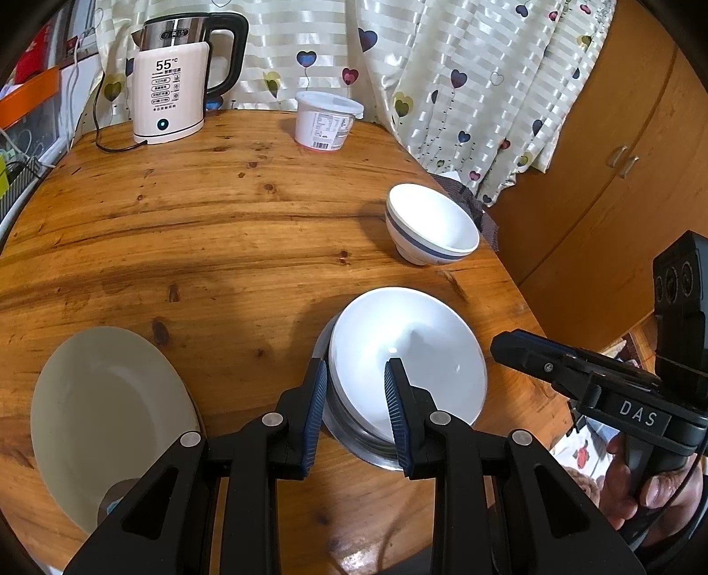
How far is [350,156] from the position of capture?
1.464 ft

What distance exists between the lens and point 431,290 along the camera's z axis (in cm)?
29.4

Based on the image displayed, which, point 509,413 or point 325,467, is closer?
point 325,467

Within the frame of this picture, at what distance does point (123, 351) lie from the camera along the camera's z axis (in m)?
0.130

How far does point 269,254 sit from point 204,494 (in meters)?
0.230

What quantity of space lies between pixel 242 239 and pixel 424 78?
63.7cm

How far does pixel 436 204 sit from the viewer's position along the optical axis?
1.040 feet

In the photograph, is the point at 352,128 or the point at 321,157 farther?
the point at 352,128

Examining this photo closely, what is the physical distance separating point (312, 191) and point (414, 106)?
513 mm

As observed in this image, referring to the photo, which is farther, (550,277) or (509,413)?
(550,277)

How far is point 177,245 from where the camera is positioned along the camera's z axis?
0.229 metres

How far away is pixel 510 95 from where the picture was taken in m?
0.606

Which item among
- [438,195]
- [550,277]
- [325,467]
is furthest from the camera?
[550,277]

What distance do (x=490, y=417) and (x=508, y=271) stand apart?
0.932 meters

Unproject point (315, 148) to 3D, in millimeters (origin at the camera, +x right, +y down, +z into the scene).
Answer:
(-65, -237, 418)

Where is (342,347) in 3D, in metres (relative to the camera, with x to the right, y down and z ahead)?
(-0.006, 0.033, 0.150)

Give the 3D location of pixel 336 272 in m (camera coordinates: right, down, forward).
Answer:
(-0.018, -0.014, 0.269)

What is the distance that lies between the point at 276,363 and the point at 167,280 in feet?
0.415

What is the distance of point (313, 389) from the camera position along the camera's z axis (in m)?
0.096

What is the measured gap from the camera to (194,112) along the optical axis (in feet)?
1.130

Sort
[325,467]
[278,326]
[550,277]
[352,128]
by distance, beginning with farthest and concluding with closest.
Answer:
[550,277] > [352,128] > [278,326] > [325,467]

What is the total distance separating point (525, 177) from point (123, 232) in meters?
1.155

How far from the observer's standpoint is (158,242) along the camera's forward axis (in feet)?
0.736
